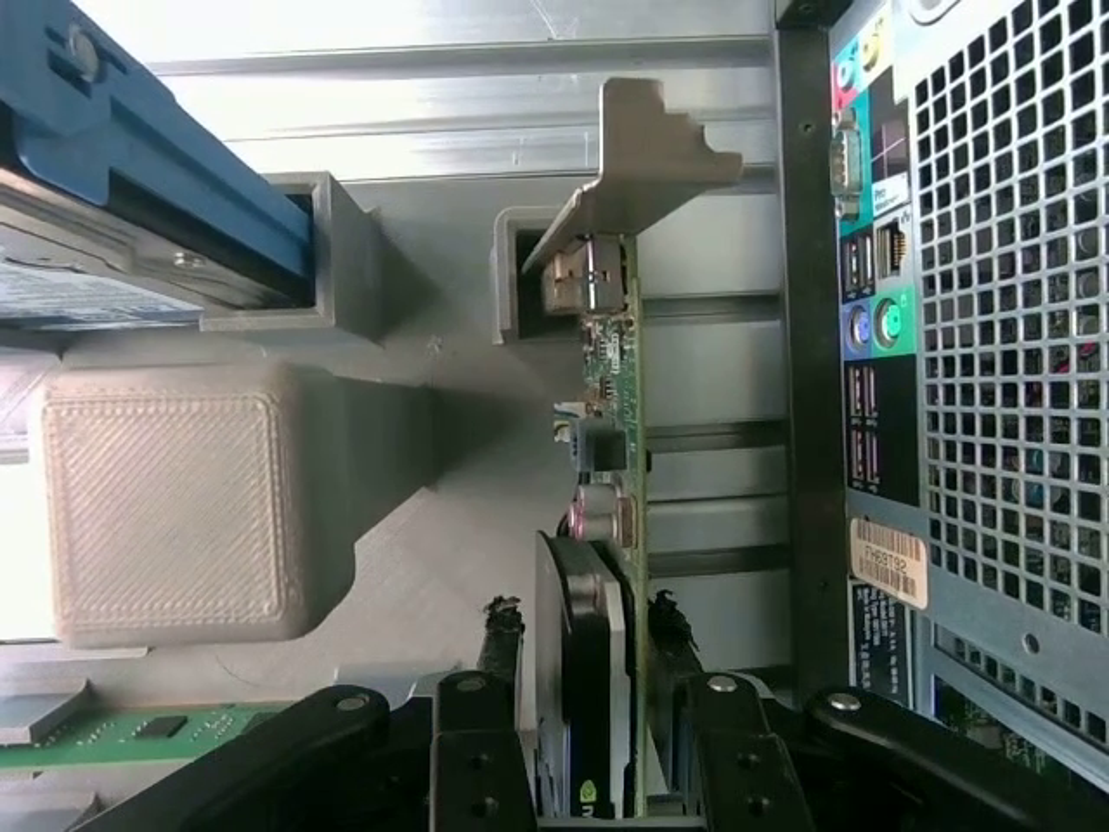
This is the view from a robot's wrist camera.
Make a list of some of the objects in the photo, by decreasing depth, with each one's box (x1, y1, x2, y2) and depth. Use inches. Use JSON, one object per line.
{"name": "green circuit board", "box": [0, 704, 286, 771], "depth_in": 7.5}
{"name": "green circuit board", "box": [580, 237, 650, 813], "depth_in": 5.4}
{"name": "white plastic box", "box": [29, 361, 355, 648], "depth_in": 2.6}

